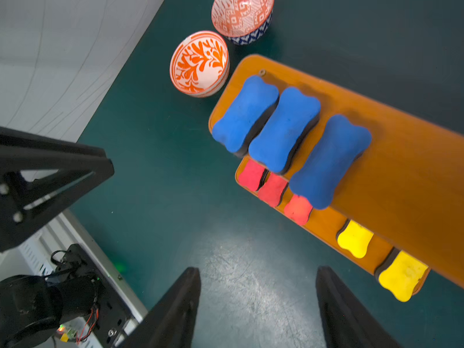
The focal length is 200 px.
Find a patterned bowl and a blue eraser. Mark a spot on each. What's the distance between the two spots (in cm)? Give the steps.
Patterned bowl: pixel (242, 18), depth ~ 38.8 cm
Blue eraser: pixel (344, 141), depth ~ 15.3 cm
Difference in the image plane ~ 27.7 cm
Depth difference = 38.8 - 15.3 = 23.5 cm
Total distance = sqrt(difference in the image plane**2 + depth difference**2) = sqrt(27.7**2 + 23.5**2) = 36.3 cm
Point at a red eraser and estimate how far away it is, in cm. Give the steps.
Position in the image: (271, 192)
Edges: (264, 184), (282, 195)
Span in the image = sqrt((282 - 264)**2 + (195 - 184)**2) = 21 px
True span ~ 3.2 cm
Distance = focal length * true span / span in the image = 200 * 3.2 / 21 = 30.5 cm
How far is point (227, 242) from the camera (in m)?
0.333
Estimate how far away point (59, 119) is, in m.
0.437
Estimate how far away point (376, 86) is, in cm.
31.9
